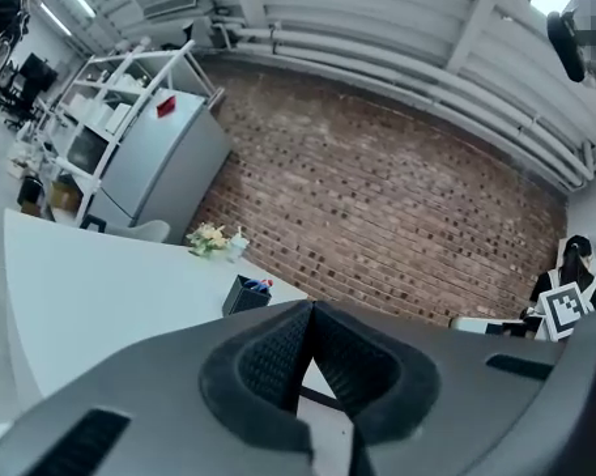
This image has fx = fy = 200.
Operator: How much distance lies between the spot at pixel x=396, y=140 and the spot at pixel x=467, y=177, point to point?
(A) 0.70 m (B) 0.39 m
Robot: A
Operator: What distance separates the spot at pixel x=467, y=208 from the spot at pixel x=251, y=139?
(A) 1.14 m (B) 1.93 m (C) 3.26 m (D) 0.68 m
Robot: B
Operator: Distance from the spot at pixel x=315, y=226 to the spot at pixel x=416, y=49?
(A) 8.43 m (B) 1.84 m (C) 3.94 m
Robot: B
